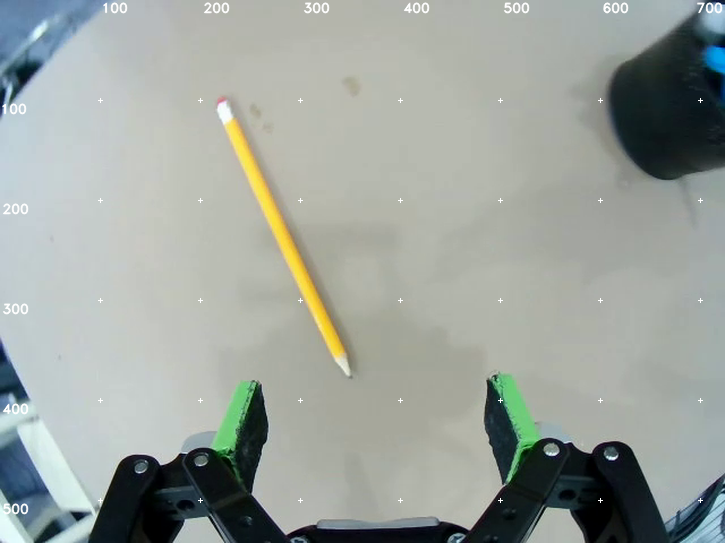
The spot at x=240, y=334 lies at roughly 241 millimeters from the camera.
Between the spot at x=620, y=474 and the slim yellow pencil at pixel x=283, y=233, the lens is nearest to the spot at x=620, y=474.
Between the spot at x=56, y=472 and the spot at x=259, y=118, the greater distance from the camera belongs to the spot at x=56, y=472.
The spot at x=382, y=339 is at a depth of 233 millimeters.
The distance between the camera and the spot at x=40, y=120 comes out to 241 millimeters.
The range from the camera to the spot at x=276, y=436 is 248 millimeters.
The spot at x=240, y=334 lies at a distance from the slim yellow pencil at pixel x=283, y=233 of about 68 millimeters.
